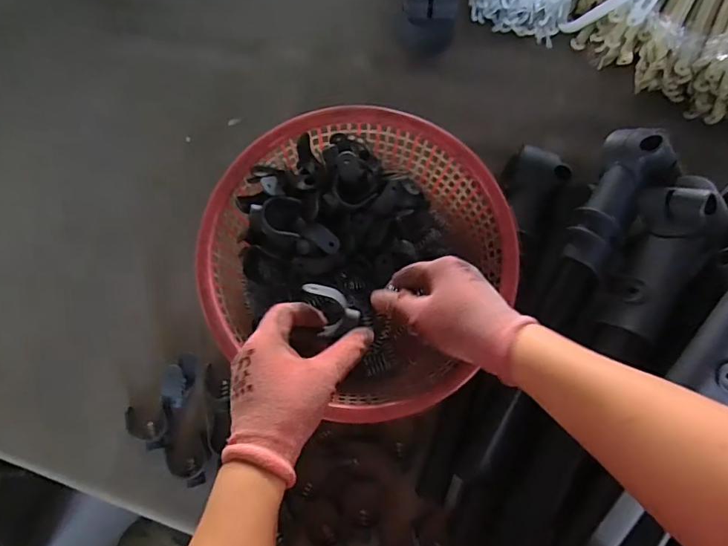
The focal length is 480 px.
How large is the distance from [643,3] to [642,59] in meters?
0.075

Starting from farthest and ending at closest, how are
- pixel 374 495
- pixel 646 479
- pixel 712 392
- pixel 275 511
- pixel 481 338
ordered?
pixel 374 495 > pixel 712 392 > pixel 481 338 > pixel 275 511 > pixel 646 479

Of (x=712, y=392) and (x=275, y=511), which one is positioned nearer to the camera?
(x=275, y=511)

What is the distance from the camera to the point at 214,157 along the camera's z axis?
1.915 ft

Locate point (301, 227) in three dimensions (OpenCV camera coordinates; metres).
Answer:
(-0.063, -0.046, 0.488)

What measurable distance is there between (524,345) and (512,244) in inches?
6.24

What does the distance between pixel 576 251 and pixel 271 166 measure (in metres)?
0.316

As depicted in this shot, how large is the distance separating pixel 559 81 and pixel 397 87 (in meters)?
0.211

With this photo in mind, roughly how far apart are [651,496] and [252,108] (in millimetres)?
562

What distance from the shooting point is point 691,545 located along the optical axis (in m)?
0.280

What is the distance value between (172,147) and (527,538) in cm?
56.3

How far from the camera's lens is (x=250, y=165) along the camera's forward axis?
0.483 metres

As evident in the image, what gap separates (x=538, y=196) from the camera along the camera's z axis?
520mm

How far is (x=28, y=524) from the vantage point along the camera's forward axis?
112.0 centimetres

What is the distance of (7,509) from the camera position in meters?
1.076

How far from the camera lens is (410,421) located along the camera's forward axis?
1.667ft

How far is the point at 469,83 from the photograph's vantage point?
0.623 meters

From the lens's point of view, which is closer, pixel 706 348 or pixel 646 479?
pixel 646 479

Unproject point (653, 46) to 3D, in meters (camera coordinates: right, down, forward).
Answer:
(0.344, -0.270, 0.573)

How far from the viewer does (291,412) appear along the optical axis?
13.22 inches

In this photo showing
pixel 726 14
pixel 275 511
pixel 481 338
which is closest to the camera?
pixel 275 511

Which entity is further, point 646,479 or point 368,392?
point 368,392

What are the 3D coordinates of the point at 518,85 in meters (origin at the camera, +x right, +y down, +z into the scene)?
(0.199, -0.241, 0.618)
